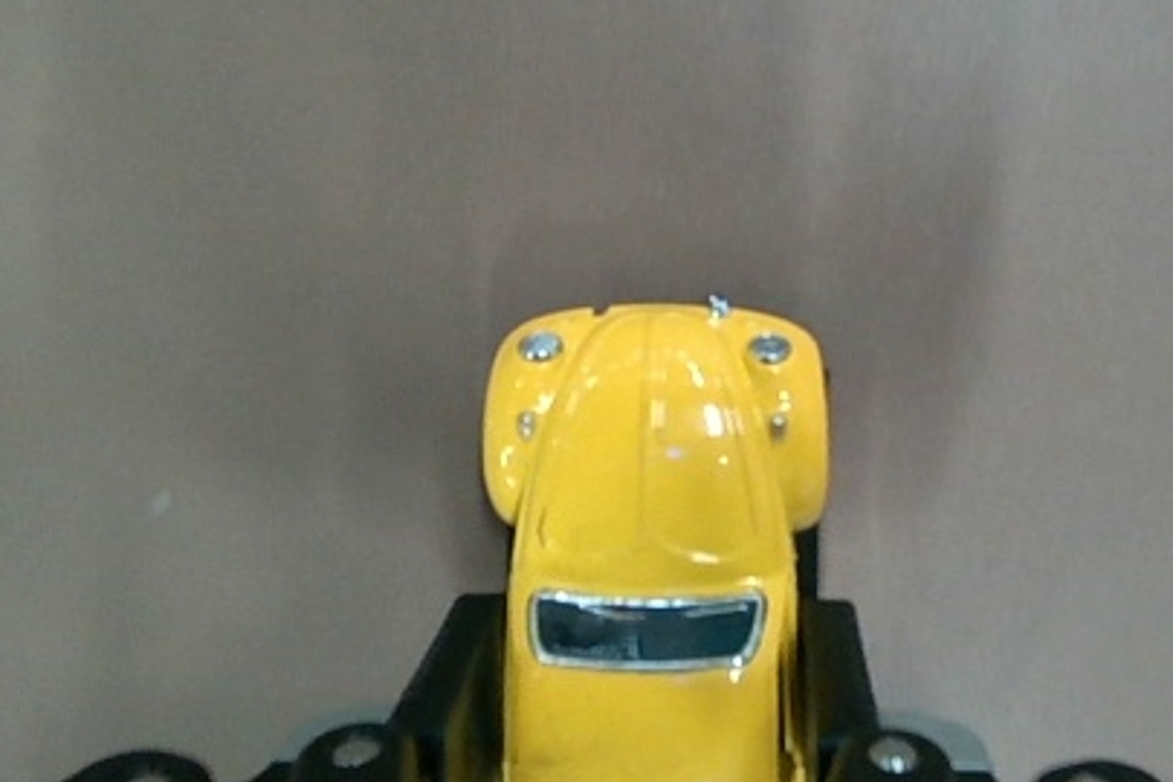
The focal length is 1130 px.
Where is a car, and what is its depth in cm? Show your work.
Position in the image: (653, 430)
Edges: (508, 621), (797, 621)
Apparent size = 797 - 508 = 289 px
Real size ≈ 3.6 cm
Distance from the camera = focal length * real size / apparent size = 1130 * 3.6 / 289 = 14.1 cm
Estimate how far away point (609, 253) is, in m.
0.164
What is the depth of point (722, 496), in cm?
13.8
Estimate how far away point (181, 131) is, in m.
0.163
